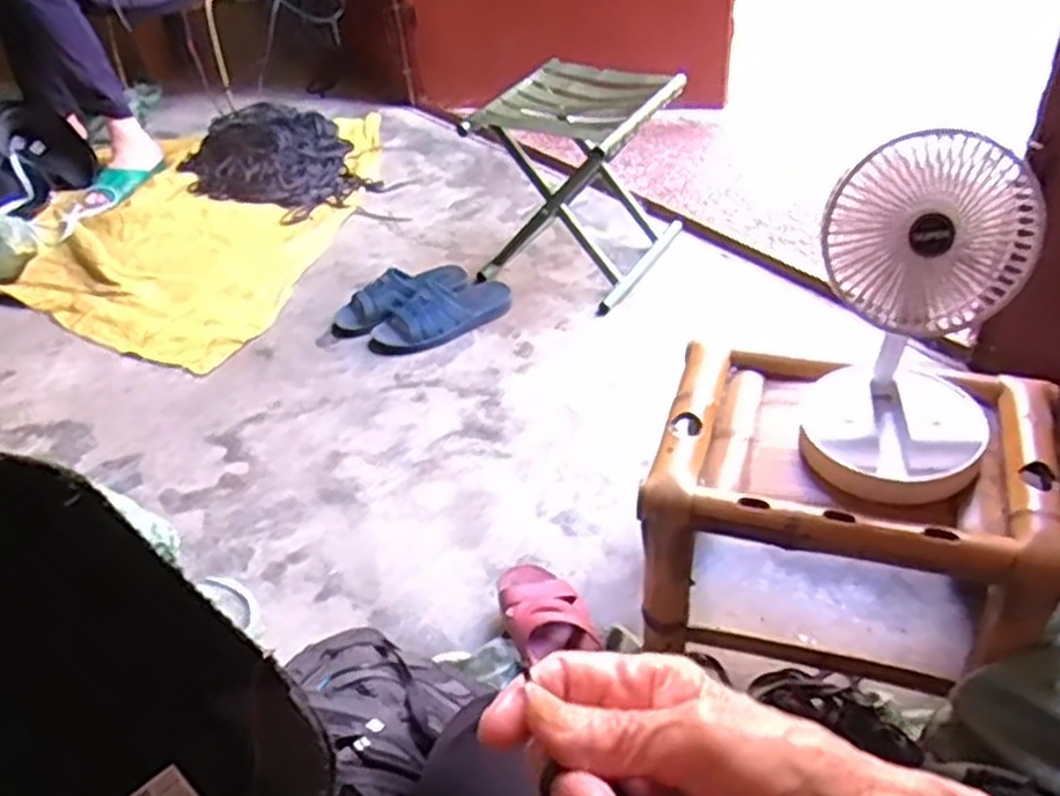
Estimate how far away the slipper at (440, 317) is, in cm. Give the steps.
Edge pixels: (370, 350), (505, 284)
Actual size across the view ≈ 25.3 cm
Apparent size = √((505 − 370)² + (350 − 284)²) = 150 px
Focal length ≈ 870 px
Depth = focal length × actual size ÷ apparent size = 870 × 25.3 ÷ 150 = 146.7 cm
